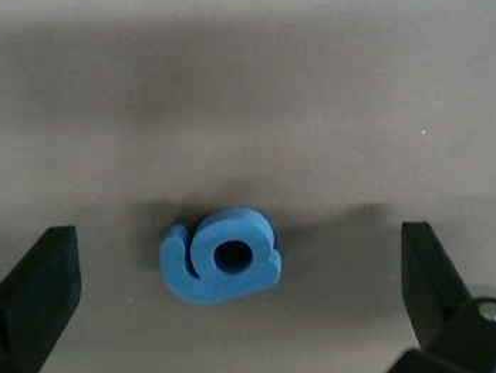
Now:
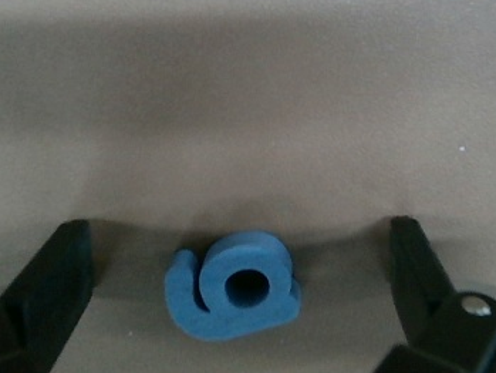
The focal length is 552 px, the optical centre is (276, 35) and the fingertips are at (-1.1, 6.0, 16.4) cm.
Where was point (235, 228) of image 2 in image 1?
[222, 204]
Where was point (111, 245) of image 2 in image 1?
[113, 221]
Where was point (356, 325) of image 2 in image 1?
[331, 290]
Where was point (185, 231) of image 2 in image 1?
[178, 207]
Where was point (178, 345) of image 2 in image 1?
[172, 308]
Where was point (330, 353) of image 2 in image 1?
[309, 316]
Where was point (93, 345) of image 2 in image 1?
[96, 310]
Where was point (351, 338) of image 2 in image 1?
[328, 301]
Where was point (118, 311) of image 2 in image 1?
[119, 278]
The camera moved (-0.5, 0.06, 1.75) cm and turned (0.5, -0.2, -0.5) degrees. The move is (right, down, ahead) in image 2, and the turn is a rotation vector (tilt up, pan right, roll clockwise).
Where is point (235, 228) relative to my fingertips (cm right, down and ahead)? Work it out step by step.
Match in image 1: (222, 204)
Lens distortion: small
With the camera's turn undone = (222, 204) rotated by (-0.5, 0.2, 0.5) degrees = (222, 209)
Parallax in y = 209 - 228 = -19 px
Pixels from centre = 209 - 35 = 174 px
Depth = (focal length * move down - pixels from centre * move ahead) / parallax = (552 * 0.06 - 174 * 1.75) / (-19) = (33.12 - 304.5) / (-19) = -271.38 / (-19) = 14.3 cm
Right of the camera = (x - centre x) * depth / focal length = (235 - 276) * 14.3 / 552 = -1.1 cm
Down from the camera = (y - centre y) * depth / focal length = (228 - 35) * 14.3 / 552 = 5.0 cm
Offset = (right, down, depth) - fingertips = (-1.1, 5.0, 14.3) - (-1.1, 6.0, 16.4) = (0.0, -1.0, -2.1) cm
Between the fingers? maybe
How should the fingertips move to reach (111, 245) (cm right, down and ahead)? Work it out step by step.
Match in image 1: (113, 221)
Lens distortion: small
With the camera's turn undone = (113, 221) rotated by (-0.5, 0.2, 0.5) degrees = (113, 225)
Parallax in y = 225 - 245 = -20 px
Pixels from centre = 225 - 35 = 190 px
Depth = (focal length * move down - pixels from centre * move ahead) / parallax = (552 * 0.06 - 190 * 1.75) / (-20) = (33.12 - 332.5) / (-20) = -299.38 / (-20) = 15.0 cm
Right of the camera = (x - centre x) * depth / focal length = (111 - 276) * 15.0 / 552 = -4.5 cm
Down from the camera = (y - centre y) * depth / focal length = (245 - 35) * 15.0 / 552 = 5.7 cm
Offset = (right, down, depth) - fingertips = (-4.5, 5.7, 15.0) - (-1.1, 6.0, 16.4) = (-3.4, -0.3, -1.4) cm
Between the fingers? maybe
